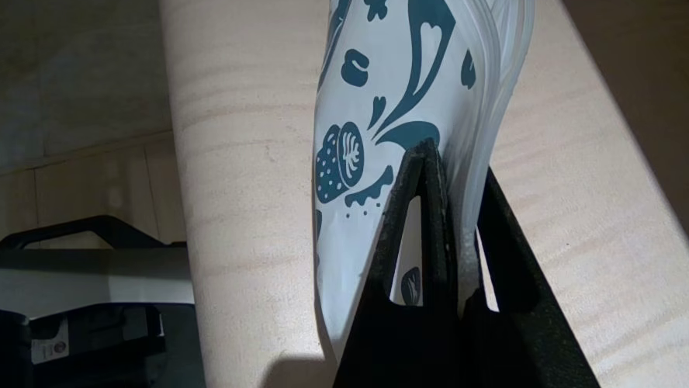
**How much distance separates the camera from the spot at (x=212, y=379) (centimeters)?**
Approximately 19.5 cm.

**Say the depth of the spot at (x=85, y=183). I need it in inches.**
The spot at (x=85, y=183) sits about 41.0 in away.

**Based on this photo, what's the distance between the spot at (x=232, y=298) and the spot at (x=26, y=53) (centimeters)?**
Close to 120.5 cm.

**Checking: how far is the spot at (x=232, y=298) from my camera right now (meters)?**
It's roughly 0.198 m from the lens.

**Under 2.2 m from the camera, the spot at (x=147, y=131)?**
Yes.

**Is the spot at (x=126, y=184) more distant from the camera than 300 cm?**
No.

